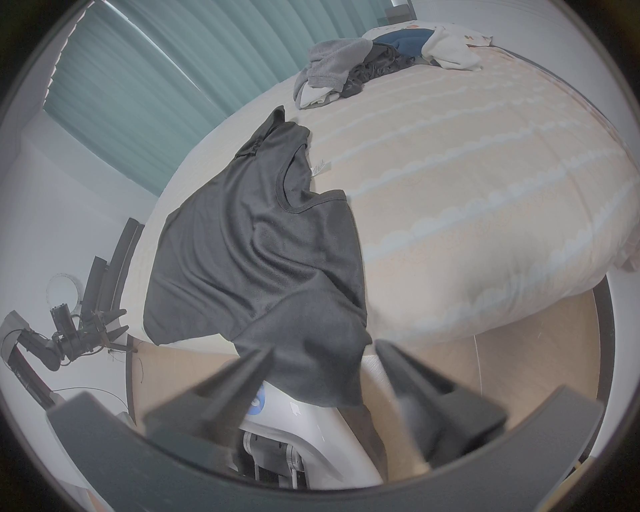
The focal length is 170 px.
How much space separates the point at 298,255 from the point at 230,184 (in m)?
0.272

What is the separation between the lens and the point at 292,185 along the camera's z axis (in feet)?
0.775

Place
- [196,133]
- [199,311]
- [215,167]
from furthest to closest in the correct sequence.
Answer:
[196,133], [215,167], [199,311]

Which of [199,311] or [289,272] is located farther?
[199,311]

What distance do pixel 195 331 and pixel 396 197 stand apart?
1.077ft

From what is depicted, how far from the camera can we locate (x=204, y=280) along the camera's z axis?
240mm

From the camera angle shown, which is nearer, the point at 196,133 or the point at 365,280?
the point at 365,280

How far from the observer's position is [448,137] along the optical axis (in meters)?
0.157

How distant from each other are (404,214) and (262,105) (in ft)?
2.830

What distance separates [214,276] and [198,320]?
7.3 centimetres

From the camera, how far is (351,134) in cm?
23.2

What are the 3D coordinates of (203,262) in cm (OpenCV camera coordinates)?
(-19.8, 1.1, 26.1)

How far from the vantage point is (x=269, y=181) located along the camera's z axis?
0.263m

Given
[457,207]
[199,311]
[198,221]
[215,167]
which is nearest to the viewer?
[457,207]

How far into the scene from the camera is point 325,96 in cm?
30.2

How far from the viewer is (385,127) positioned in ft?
0.685

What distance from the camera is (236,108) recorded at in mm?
1172

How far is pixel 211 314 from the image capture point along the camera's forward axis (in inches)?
8.07

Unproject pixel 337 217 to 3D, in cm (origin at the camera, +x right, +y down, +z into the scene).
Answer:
(1.8, -3.8, 16.9)

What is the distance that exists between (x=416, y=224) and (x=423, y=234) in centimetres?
1.1

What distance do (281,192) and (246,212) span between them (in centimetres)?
7.0

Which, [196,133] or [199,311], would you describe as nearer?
[199,311]

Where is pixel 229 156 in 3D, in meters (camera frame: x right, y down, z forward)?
(-0.267, -0.294, 0.435)
